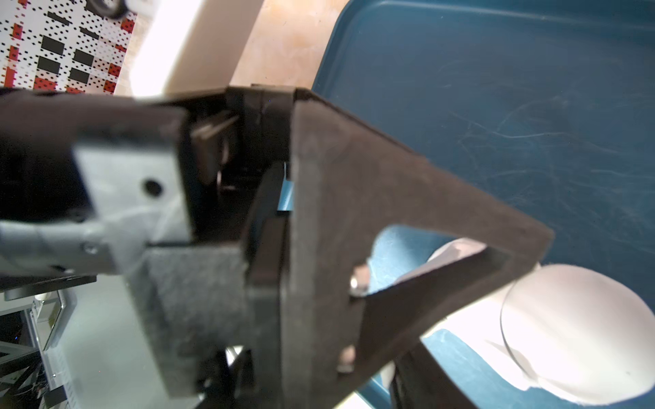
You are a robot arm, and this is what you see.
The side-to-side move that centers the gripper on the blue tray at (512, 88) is 110 millimeters to the right.
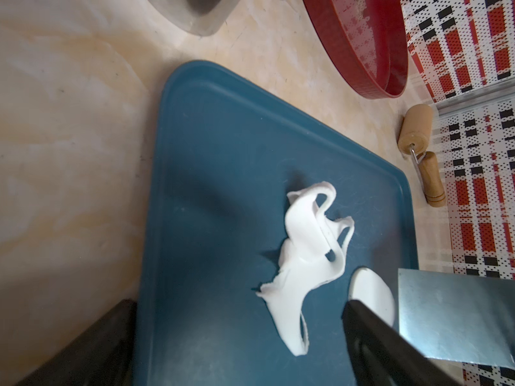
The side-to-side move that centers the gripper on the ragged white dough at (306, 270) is 50 millimeters to the right.
